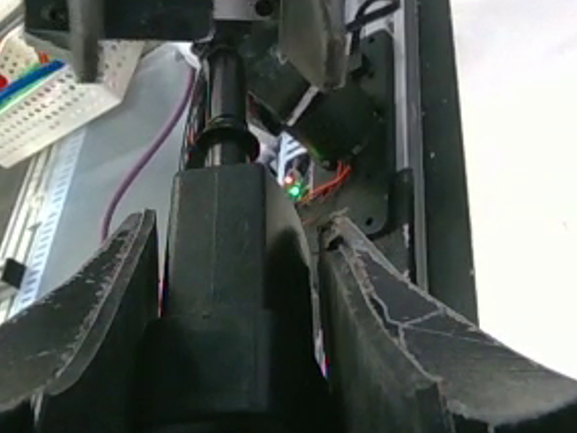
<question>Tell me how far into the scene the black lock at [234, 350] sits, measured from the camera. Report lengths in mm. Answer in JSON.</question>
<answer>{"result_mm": 115}</answer>
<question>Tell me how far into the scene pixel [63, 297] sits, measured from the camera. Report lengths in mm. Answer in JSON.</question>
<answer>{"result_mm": 102}</answer>
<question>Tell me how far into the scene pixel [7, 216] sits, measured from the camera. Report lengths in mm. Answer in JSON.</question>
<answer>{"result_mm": 3106}</answer>
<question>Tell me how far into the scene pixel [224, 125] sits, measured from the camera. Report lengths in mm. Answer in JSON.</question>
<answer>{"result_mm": 154}</answer>
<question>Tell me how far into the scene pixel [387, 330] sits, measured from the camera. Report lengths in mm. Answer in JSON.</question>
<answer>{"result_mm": 92}</answer>
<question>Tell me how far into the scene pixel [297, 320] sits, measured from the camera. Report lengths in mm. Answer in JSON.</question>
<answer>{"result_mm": 126}</answer>
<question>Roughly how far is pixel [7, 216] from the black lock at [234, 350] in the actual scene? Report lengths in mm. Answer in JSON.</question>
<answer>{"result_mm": 3190}</answer>
